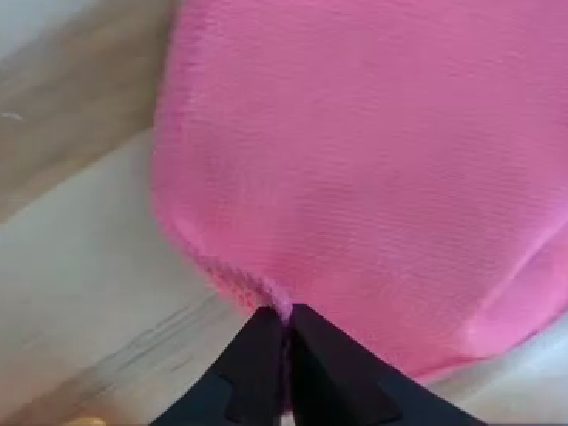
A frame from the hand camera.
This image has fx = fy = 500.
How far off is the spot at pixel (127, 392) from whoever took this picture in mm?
Its depth is about 131 millimeters.
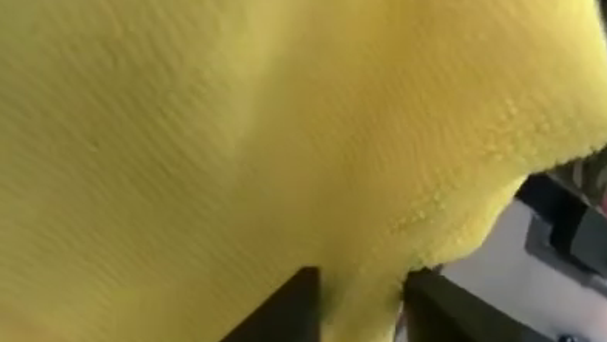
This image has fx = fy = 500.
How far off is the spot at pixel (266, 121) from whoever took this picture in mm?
Its depth is about 120 millimeters.
